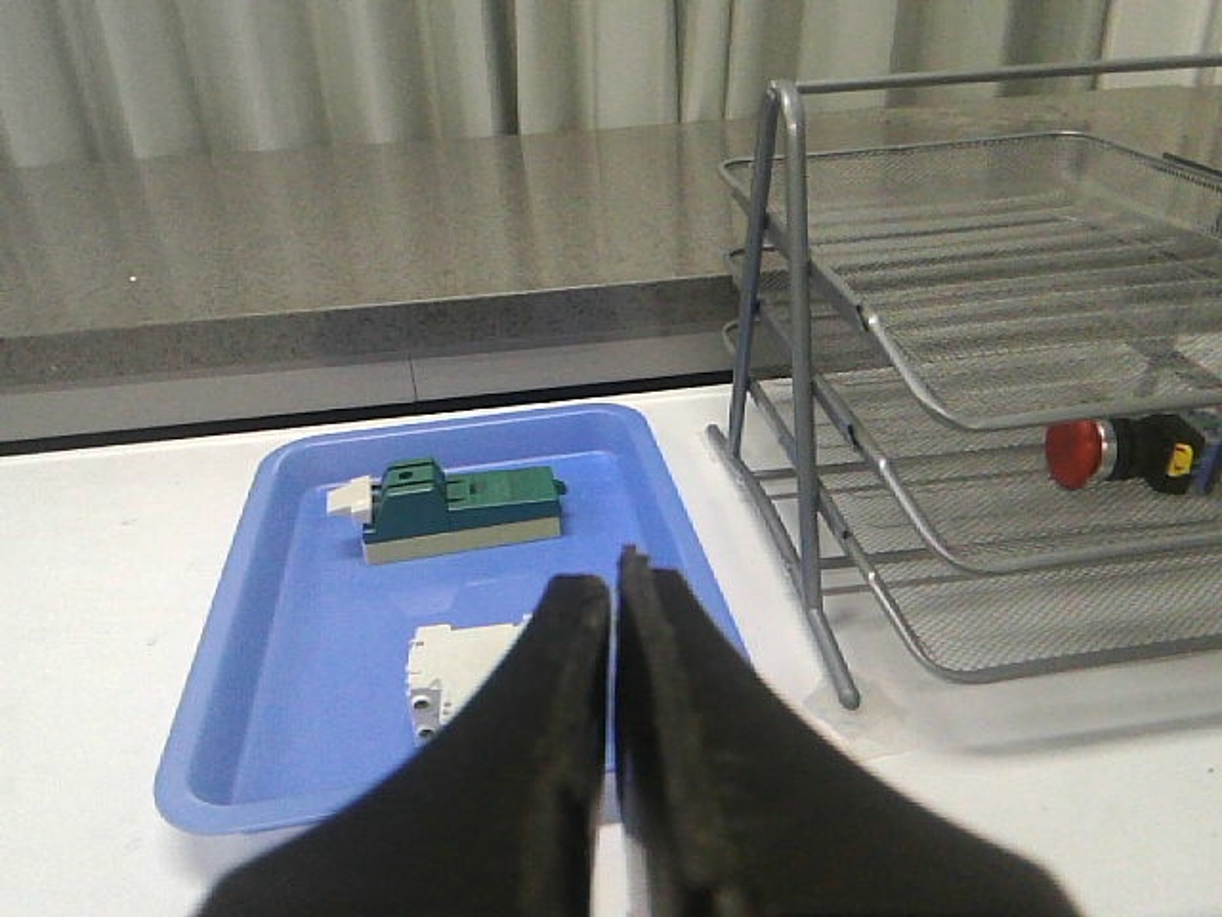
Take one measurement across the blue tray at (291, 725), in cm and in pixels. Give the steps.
Physical span ≈ 28.7 cm
Opposite edges: (187, 679), (671, 481)
Span in pixels = sqrt((671 - 187)^2 + (679 - 481)^2) = 523 px
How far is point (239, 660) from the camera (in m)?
0.474
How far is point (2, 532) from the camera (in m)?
0.627
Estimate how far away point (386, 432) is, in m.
0.660
